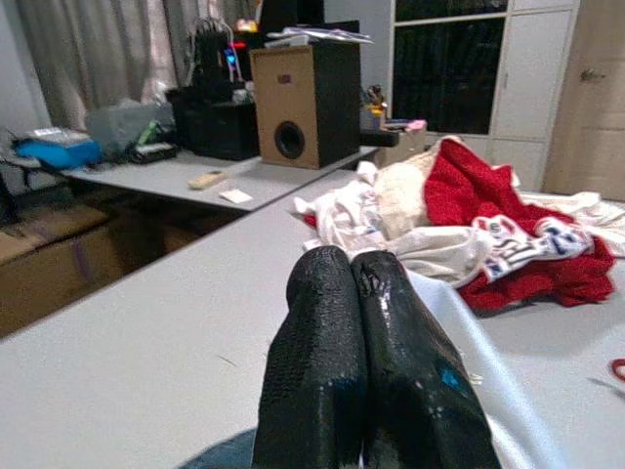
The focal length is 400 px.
Which is closer: the spot at pixel (266, 405), the spot at pixel (437, 157)?
the spot at pixel (266, 405)
When you look at this photo, can you tell me which of the two, the spot at pixel (365, 421) or the spot at pixel (375, 207), is positioned farther away from the camera that took it?
the spot at pixel (375, 207)
The spot at pixel (570, 233) vs the spot at pixel (354, 342): is the first one nearer the camera? Answer yes or no.
no
Let me know the depth of the spot at pixel (217, 187). Answer in cm. Roughly is fine.
approximately 105 centimeters
